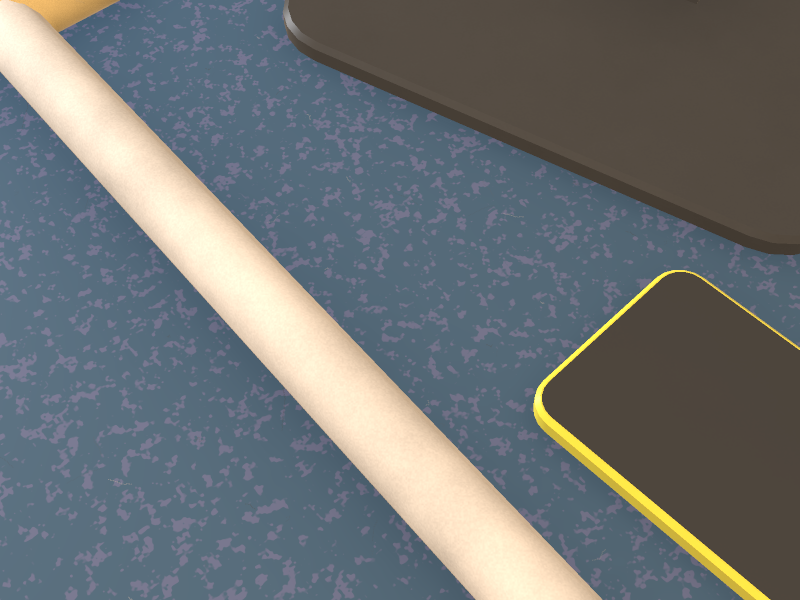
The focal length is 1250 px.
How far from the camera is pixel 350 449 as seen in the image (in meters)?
0.357

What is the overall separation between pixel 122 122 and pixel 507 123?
0.429ft

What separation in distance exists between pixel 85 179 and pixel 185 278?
5.7cm

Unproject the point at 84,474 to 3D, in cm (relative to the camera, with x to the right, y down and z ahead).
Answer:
(-9.3, 5.2, 37.1)

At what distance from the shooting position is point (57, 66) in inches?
16.93

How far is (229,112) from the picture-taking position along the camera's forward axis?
0.452 meters

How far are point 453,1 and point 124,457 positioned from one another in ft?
0.695

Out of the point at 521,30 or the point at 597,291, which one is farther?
the point at 521,30

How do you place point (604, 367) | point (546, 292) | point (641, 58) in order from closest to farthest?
point (604, 367), point (546, 292), point (641, 58)

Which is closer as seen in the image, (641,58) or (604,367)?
(604,367)

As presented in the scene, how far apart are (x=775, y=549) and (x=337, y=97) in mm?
220

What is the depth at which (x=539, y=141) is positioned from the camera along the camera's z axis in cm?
43.2

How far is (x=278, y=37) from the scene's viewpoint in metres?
0.474

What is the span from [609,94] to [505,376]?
118mm

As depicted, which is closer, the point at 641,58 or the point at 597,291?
the point at 597,291

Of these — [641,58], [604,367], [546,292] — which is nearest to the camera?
[604,367]

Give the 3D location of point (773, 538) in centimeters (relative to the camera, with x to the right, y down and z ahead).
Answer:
(10.4, 6.7, 35.0)

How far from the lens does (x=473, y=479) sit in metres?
0.344

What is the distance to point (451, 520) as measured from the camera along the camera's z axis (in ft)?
1.105

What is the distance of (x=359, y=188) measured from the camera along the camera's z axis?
1.418ft

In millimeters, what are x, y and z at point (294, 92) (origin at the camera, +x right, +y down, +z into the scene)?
(-38, -76, 458)

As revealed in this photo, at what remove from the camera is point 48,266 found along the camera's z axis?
1.358 ft

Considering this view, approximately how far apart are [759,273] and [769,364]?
4.1 cm
